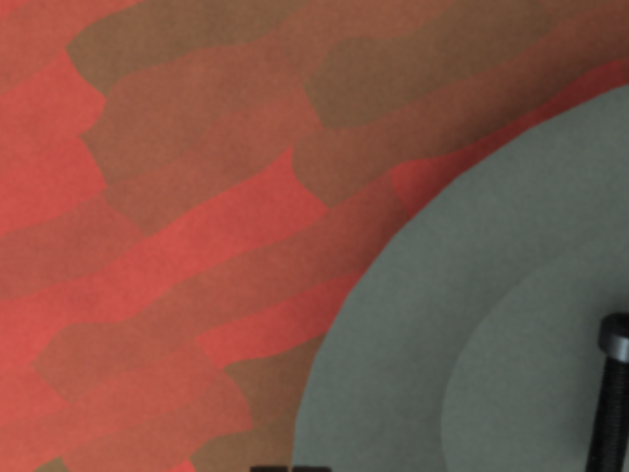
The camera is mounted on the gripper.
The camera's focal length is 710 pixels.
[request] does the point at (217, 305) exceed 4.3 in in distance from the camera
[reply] Yes
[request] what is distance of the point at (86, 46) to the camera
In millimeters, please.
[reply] 141
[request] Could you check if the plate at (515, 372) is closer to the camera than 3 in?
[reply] No
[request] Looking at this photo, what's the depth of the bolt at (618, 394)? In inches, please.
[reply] 6.8
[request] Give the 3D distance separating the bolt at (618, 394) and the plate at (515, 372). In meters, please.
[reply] 0.022
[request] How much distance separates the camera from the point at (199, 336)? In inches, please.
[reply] 6.7
